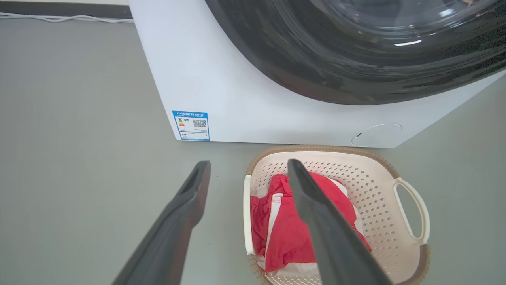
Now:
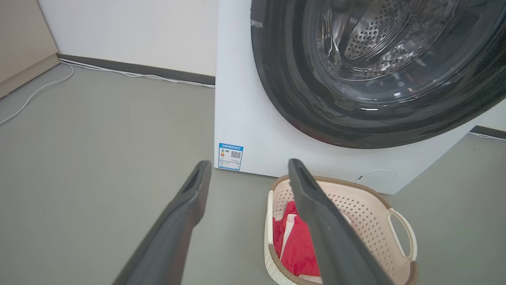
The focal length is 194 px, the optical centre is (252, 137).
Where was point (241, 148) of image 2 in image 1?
[204, 114]
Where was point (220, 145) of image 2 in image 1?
[175, 113]
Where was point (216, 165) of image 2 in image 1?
[178, 137]
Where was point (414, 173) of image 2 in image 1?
[423, 125]
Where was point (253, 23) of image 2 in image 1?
out of view
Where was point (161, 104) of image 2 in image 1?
[103, 58]
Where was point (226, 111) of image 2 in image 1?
[166, 66]
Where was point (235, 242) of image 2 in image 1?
[210, 230]
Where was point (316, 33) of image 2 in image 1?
out of view
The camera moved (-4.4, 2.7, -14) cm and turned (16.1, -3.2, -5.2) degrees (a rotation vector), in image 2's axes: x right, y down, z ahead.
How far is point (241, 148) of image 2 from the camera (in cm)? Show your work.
Match in image 1: (204, 114)
Lens distortion: small
Corrected for the turn = (204, 114) rotated by (-16.1, 3.2, 5.2) degrees = (215, 165)
Parallax in x = 215 - 241 = -26 px
Pixels from centre = 215 - 252 = -37 px
Depth = (focal length * move right - pixels from centre * move ahead) / parallax = (194 * (-4.4) - (-37) * (-14)) / (-26) = (-853.6 - 518) / (-26) = -1371.6 / (-26) = 52.8 cm
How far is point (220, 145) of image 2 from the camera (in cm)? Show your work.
Match in image 1: (175, 113)
Lens distortion: small
Corrected for the turn = (175, 113) rotated by (-16.1, 3.2, 5.2) degrees = (187, 161)
Parallax in x = 187 - 220 = -33 px
Pixels from centre = 187 - 252 = -65 px
Depth = (focal length * move right - pixels from centre * move ahead) / parallax = (194 * (-4.4) - (-65) * (-14)) / (-33) = (-853.6 - 910) / (-33) = -1763.6 / (-33) = 53.4 cm
